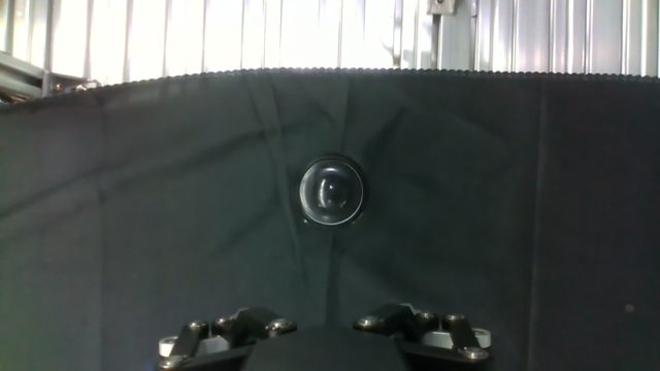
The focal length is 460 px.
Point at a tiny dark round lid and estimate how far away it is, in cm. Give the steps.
Position in the image: (333, 179)
Edge pixels: (332, 157), (332, 225)
Size in pixels = 225 - 157 = 68 px
Physical size: about 5.5 cm
Depth = focal length * physical size / size in pixels = 460 * 5.5 / 68 = 37.2 cm
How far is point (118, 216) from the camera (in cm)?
46.9
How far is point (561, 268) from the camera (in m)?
0.489
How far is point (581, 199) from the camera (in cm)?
49.0
